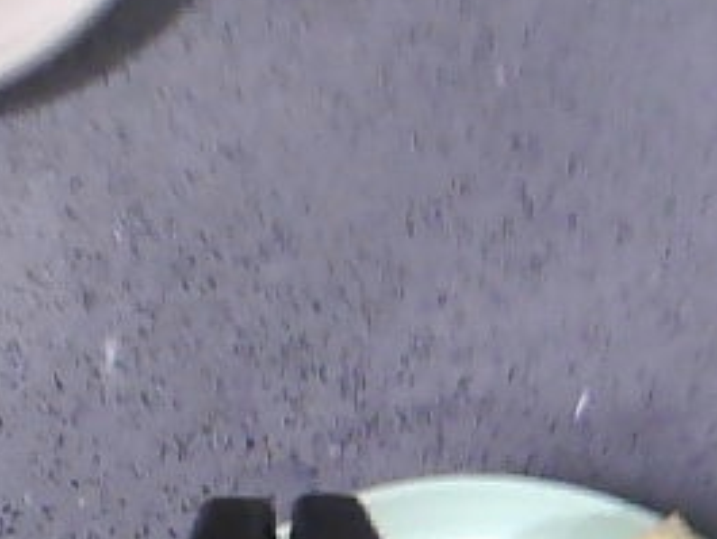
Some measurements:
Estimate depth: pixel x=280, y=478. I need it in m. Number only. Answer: 0.361
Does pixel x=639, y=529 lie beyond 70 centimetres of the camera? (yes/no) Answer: no
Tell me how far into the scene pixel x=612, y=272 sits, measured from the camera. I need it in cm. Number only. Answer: 37.4
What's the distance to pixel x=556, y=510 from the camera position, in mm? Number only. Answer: 319
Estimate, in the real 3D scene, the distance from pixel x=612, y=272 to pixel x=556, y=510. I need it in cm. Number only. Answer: 8.2
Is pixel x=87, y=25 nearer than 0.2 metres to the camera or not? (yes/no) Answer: no
